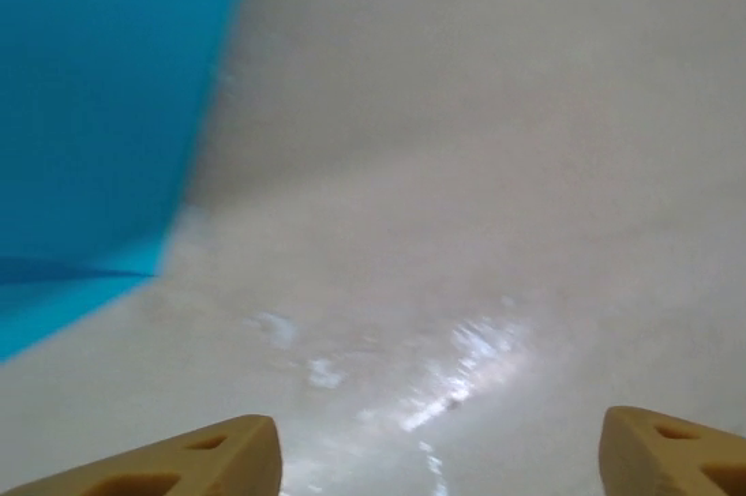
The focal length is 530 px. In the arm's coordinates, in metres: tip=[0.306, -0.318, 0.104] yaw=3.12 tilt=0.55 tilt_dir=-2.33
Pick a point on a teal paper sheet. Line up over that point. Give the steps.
Teal paper sheet: pixel (116, 11)
Spot straight below the gripper: (333, 329)
Error right in the image ≈ -0.060 m
Error up in the image ≈ 0.093 m
Image right, in the arm's axes = (cos(yaw), sin(yaw)) = (cos(3.12), sin(3.12)) = (-1.000, 0.022)
Image up, in the arm's axes = (-sin(yaw), cos(yaw)) = (-0.022, -1.000)
Move = error right × image right + error up × image up = -0.060 × (-1.000, 0.022) + 0.093 × (-0.022, -1.000) = (0.058, -0.094) m
Goal = tip + move = (0.306, -0.318) + (0.058, -0.094) = (0.364, -0.412) m
Distance to move = √(0.058² + (-0.094)²) = 0.110 m
Lined up to begin with (within 0.02 m)? 0.110 ≥ 0.02, so no
